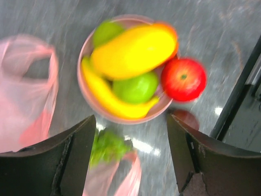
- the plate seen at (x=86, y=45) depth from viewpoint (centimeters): 28.5
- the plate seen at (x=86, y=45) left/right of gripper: left
